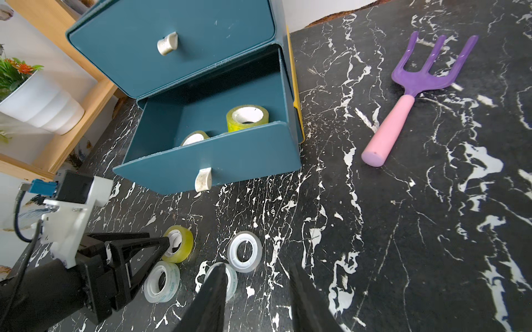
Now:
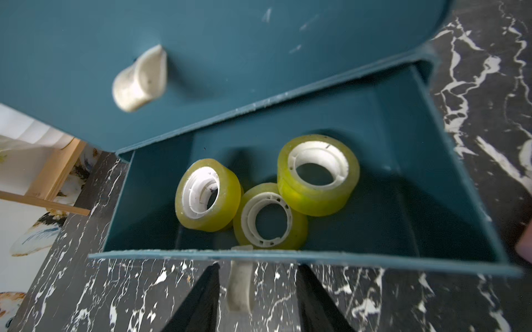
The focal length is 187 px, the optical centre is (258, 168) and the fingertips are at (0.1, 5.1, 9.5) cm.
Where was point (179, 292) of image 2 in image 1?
[166, 226]
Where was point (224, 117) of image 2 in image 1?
[201, 72]
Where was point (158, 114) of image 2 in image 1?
[168, 68]
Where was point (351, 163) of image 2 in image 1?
[265, 114]
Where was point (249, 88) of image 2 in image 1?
[212, 54]
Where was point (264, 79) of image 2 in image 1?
[218, 49]
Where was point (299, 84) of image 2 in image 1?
[233, 53]
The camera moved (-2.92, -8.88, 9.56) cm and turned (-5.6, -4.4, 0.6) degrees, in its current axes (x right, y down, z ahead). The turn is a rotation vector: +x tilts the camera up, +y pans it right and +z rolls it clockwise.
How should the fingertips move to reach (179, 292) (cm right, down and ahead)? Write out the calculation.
In image 1: (166, 226)
Lens distortion: small
Corrected for the turn = (166, 226) rotated by (5.6, 4.4, -0.6) degrees = (186, 206)
Parallax in y = 206 - 292 = -86 px
Pixels from centre = 206 - 168 = 38 px
Depth = (focal length * move down - pixels from centre * move ahead) / parallax = (187 * (-8.88) - 38 * 9.56) / (-86) = (-1660.56 - 363.28) / (-86) = -2023.84 / (-86) = 23.5 cm
Right of the camera: about -9.9 cm
Down from the camera: about 14.6 cm
From the fingertips = (right, down, depth) - fingertips = (-9.9, 14.6, 23.5) - (0.1, 5.1, 9.5) = (-10.0, 9.5, 14.0) cm
Would the fingertips close on that exact spot? no
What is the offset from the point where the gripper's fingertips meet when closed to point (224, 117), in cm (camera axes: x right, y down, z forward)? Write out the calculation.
In image 1: (201, 72)
Lens distortion: small, but non-square pixels can throw off triangulation
Depth by eye: about 10.2 cm
Right of the camera: about -1.8 cm
Down from the camera: about -2.6 cm
From the fingertips = (right, down, depth) - fingertips = (-1.8, -2.6, 10.2) - (0.1, 5.1, 9.5) = (-1.9, -7.7, 0.7) cm
Would the fingertips close on that exact spot? no
